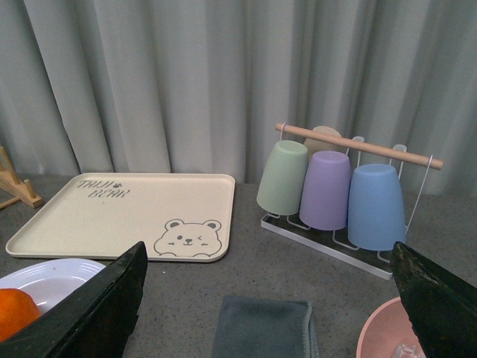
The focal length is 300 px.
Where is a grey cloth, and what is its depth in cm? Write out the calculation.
Pixel: (256, 328)
Edge pixels: (217, 327), (314, 327)
Span in pixels = 314 - 217 = 97 px
True span: about 11.9 cm
Depth = focal length * true span / span in pixels = 300 * 11.9 / 97 = 36.8 cm
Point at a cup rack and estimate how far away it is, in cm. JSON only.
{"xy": [333, 244], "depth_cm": 49.1}
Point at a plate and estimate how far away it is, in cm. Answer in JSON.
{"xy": [48, 281], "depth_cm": 41.5}
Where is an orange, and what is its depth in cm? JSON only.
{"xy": [19, 309], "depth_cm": 33.5}
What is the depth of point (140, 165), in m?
0.69
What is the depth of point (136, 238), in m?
0.52
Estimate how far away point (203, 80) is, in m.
0.57
